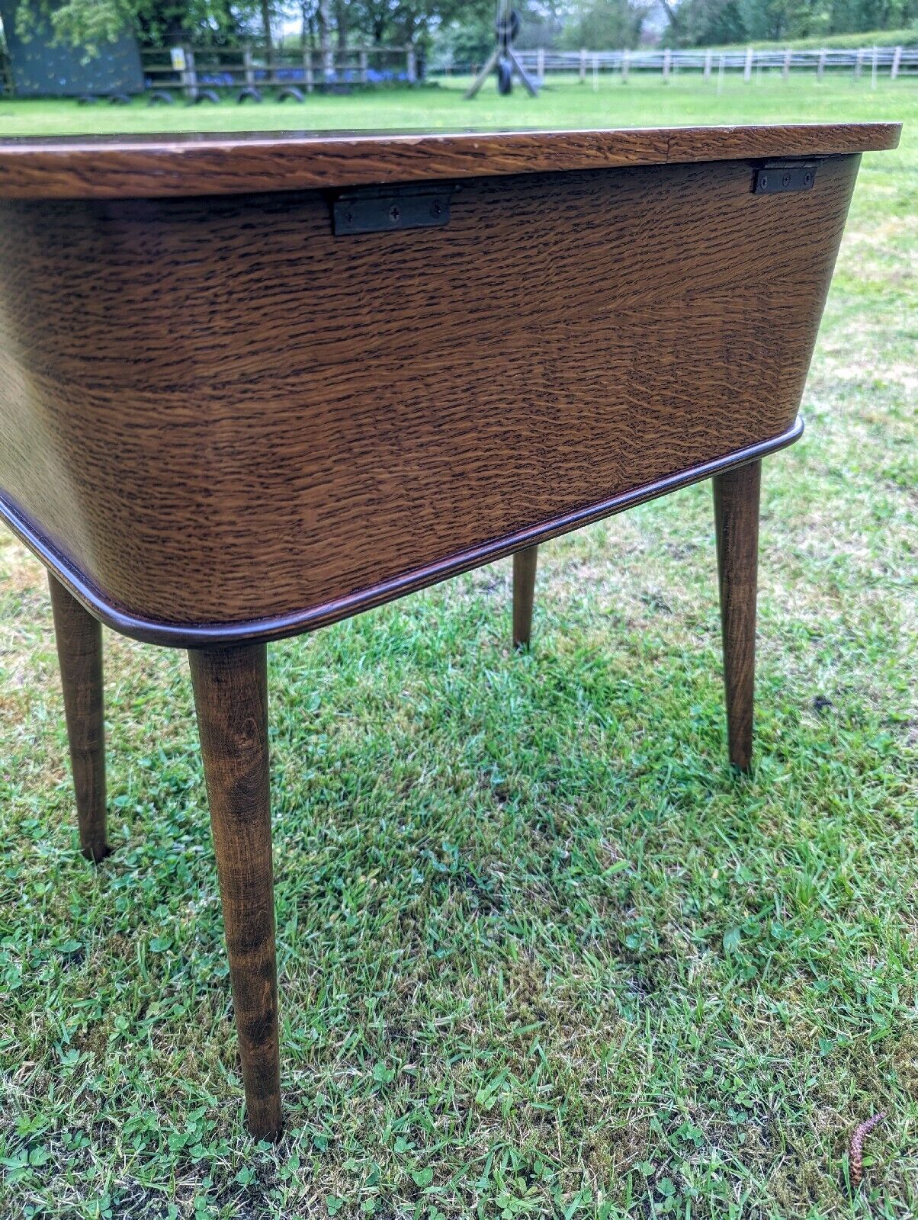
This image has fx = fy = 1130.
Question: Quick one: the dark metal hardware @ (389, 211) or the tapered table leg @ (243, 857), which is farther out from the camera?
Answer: the tapered table leg

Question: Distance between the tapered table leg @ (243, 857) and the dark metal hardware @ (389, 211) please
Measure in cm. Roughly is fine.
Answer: 33 cm

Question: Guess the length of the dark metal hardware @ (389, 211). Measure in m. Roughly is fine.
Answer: 0.05 m

